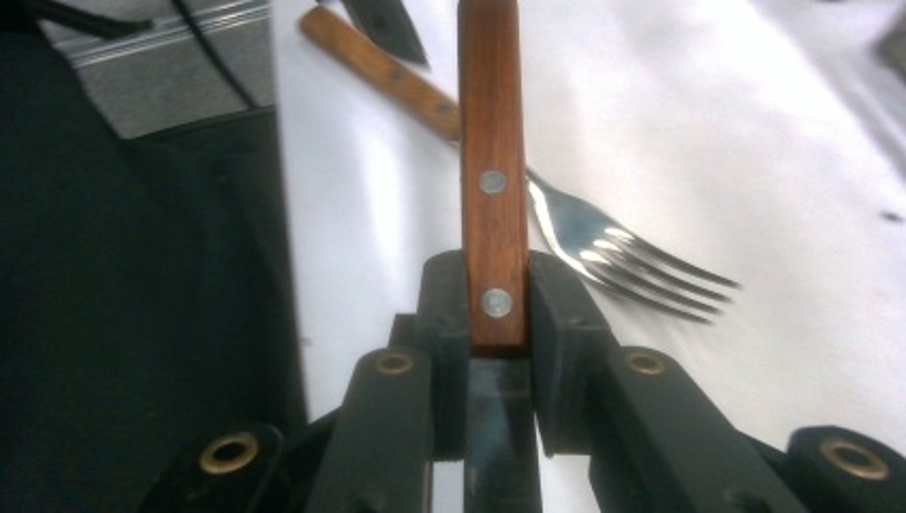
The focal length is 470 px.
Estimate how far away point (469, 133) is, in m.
0.095
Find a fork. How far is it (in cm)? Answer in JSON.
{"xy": [637, 272], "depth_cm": 15.6}
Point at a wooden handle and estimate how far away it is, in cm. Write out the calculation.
Pixel: (494, 231)
Opposite edges: (462, 179), (524, 177)
Size in the image = √((524 - 462)² + (179 - 177)²) = 62 px
Physical size ≈ 1.2 cm
Depth = focal length × physical size / size in the image = 470 × 1.2 / 62 = 9.1 cm
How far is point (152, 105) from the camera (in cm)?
105.7
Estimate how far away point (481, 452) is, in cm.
7.7
